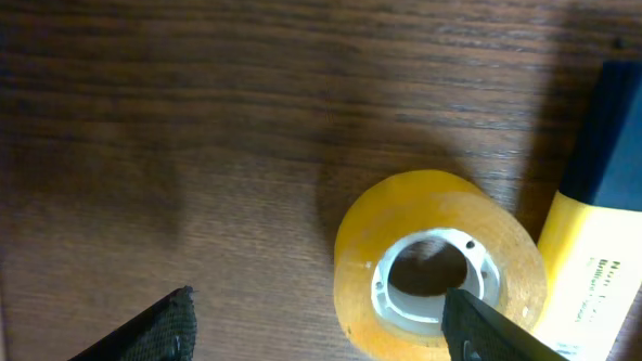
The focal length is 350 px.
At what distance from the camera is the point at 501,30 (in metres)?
0.092

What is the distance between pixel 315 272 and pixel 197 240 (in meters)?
0.040

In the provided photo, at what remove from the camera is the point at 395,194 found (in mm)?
91

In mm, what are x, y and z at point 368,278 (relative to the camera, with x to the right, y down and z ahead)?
(12, 25, 91)

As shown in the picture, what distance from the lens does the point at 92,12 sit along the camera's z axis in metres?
0.098

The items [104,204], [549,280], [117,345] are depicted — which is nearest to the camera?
[117,345]

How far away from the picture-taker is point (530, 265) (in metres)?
0.091

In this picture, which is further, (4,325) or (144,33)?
(4,325)

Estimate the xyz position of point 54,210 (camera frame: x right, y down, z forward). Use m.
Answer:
(-0.088, 0.010, 0.116)

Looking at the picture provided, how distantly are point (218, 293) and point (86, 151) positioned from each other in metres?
0.062

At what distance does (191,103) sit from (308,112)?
0.035m

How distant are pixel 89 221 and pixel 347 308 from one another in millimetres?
89

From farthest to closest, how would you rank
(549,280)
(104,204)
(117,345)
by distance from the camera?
(104,204), (549,280), (117,345)

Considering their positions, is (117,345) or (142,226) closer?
(117,345)

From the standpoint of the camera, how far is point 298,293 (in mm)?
117

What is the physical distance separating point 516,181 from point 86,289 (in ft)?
0.481

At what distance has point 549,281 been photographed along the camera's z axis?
0.093m

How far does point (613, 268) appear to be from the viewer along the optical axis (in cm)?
8.9

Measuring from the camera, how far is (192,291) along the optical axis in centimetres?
12.1

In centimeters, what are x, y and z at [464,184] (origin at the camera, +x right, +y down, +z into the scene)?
(3.9, 0.1, 9.6)

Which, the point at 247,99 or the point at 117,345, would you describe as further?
the point at 247,99

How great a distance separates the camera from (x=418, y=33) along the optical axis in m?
0.094

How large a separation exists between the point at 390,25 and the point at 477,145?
4.1 centimetres
